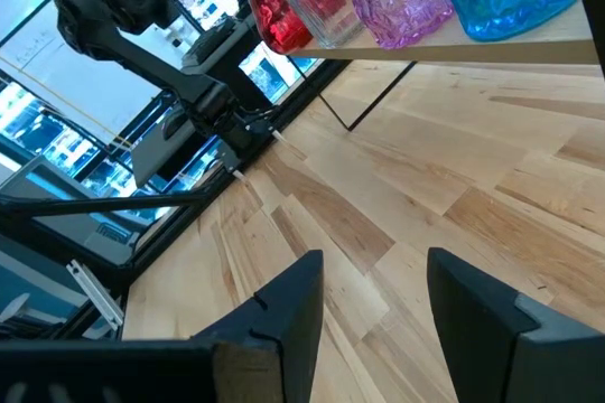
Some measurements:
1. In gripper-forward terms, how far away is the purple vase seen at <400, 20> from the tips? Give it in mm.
149
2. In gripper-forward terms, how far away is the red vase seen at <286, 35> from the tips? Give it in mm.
337
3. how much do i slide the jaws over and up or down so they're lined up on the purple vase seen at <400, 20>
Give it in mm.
right by 24; up by 81
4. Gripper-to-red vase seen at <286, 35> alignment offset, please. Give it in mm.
left by 73; up by 87
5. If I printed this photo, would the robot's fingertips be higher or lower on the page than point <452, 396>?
higher
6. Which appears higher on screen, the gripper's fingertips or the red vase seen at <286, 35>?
the red vase seen at <286, 35>
